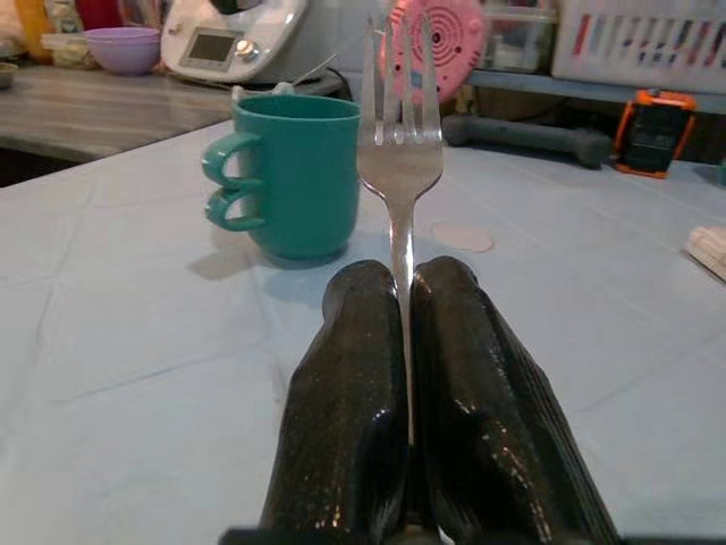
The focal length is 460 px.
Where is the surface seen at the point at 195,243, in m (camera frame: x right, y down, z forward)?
(-0.111, -0.014, 0.309)

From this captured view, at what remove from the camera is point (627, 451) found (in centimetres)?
17.9

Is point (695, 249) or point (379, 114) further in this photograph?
point (695, 249)

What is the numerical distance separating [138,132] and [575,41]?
563 millimetres

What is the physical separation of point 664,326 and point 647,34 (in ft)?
1.561

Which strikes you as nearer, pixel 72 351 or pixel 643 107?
pixel 72 351

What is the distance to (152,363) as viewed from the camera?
0.205 metres

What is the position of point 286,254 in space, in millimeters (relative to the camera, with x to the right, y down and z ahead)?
(-45, -6, 284)

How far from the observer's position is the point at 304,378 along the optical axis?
0.065 m

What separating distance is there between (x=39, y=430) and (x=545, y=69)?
2.248ft

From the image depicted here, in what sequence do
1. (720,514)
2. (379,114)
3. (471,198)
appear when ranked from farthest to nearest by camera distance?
(471,198)
(720,514)
(379,114)

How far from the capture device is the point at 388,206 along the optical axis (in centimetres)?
12.0

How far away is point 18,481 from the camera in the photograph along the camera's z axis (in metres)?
0.152

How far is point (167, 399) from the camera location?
0.187 metres

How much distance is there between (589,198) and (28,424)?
0.459 meters

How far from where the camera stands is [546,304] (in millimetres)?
270

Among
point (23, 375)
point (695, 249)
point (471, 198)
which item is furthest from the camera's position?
point (471, 198)

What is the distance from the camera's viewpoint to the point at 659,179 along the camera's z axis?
20.19 inches

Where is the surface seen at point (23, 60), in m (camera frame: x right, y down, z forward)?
(-0.706, -0.428, 0.968)

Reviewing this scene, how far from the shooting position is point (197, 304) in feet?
0.811

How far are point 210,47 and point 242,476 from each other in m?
0.866

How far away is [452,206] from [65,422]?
0.319 m
